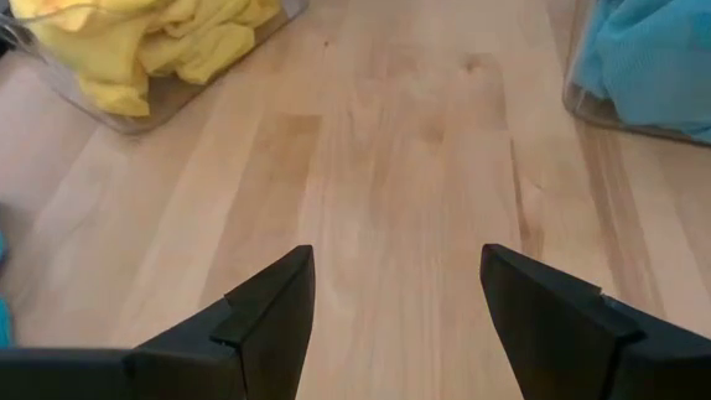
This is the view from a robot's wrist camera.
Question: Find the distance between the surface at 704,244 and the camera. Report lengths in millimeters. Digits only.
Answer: 225

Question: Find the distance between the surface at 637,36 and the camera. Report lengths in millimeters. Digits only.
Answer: 223

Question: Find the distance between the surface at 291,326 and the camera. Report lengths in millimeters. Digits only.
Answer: 86

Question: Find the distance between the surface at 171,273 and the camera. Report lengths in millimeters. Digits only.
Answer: 248

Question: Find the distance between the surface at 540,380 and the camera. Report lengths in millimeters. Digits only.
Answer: 77

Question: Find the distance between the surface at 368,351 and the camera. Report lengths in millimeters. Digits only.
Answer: 210

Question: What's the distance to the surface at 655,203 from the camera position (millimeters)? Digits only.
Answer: 243

